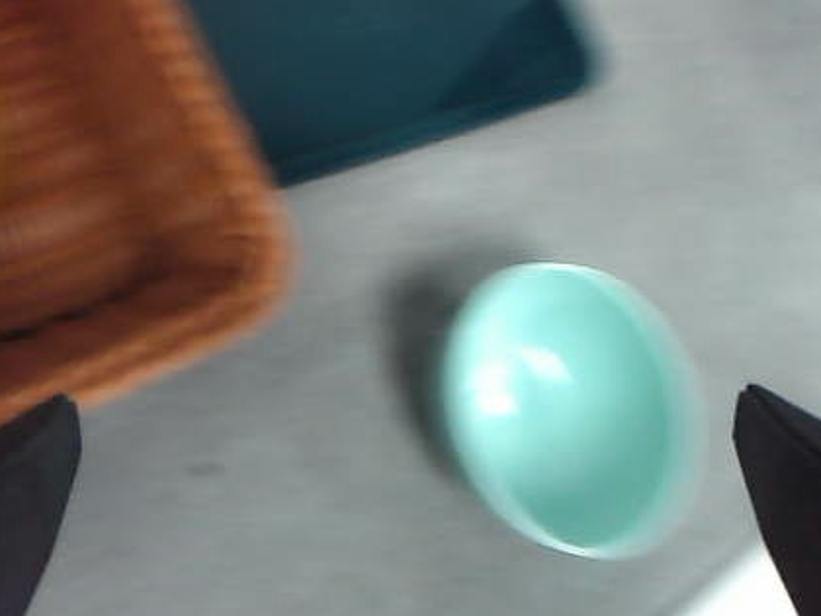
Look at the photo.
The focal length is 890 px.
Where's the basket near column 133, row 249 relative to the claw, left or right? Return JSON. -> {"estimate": "left"}
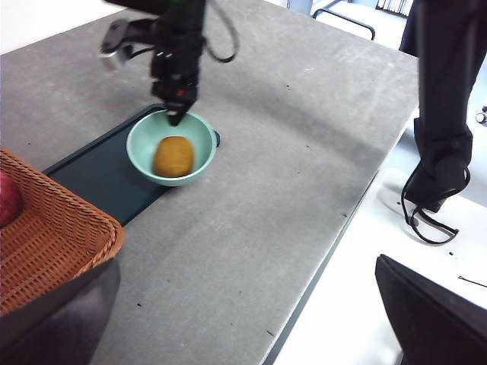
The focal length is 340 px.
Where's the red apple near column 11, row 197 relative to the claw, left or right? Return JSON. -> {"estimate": "left"}
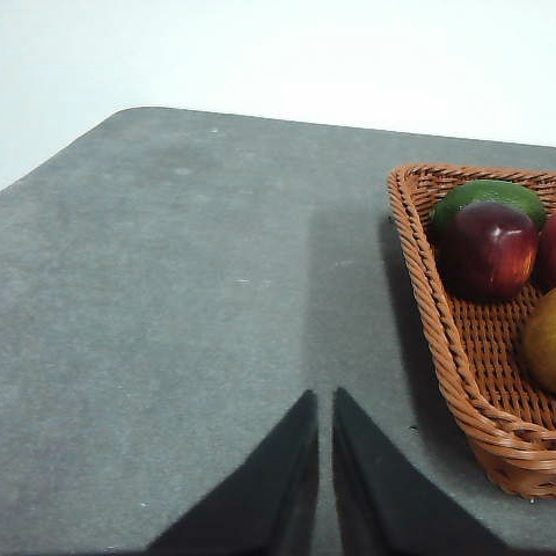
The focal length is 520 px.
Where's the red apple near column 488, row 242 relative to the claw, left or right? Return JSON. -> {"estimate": "right"}
